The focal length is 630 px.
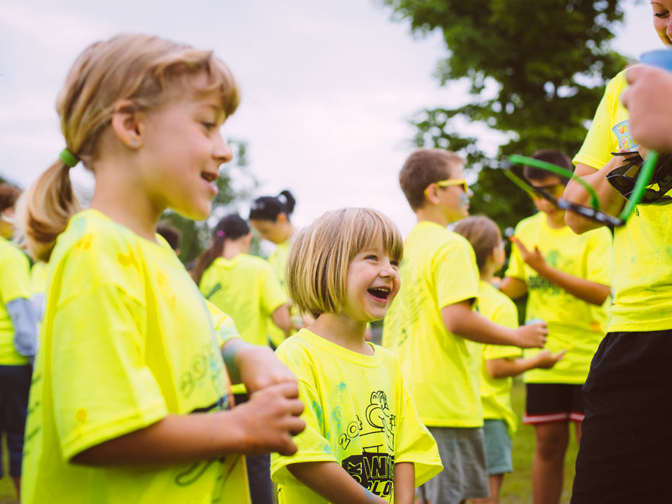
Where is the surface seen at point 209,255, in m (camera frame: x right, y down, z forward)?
(-1.15, 0.03, 5.75)

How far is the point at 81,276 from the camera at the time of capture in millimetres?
1278

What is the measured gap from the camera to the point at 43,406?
4.47 feet

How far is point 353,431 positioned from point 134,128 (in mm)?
1308

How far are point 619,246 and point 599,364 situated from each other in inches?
17.4

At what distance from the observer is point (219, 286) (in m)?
5.46

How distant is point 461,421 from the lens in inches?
135

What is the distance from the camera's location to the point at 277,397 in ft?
4.52

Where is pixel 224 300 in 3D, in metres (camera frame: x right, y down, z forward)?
(-0.95, 0.41, 5.42)

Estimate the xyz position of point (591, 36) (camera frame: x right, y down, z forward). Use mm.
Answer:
(7691, -6485, 18975)

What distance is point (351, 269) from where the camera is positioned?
95.6 inches

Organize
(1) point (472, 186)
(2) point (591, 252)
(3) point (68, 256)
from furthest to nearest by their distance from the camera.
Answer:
(1) point (472, 186) > (2) point (591, 252) > (3) point (68, 256)

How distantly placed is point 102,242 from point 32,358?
176 inches

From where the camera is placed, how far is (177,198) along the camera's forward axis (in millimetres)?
1457

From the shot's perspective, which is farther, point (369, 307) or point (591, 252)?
point (591, 252)

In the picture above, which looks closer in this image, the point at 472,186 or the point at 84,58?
the point at 84,58

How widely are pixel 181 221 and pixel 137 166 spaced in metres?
33.5

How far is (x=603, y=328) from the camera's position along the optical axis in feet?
14.3

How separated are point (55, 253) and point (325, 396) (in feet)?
3.74

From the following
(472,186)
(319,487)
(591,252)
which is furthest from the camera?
(472,186)

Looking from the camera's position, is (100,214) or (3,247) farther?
(3,247)

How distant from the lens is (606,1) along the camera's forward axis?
19.1 metres

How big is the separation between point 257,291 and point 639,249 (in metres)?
3.69
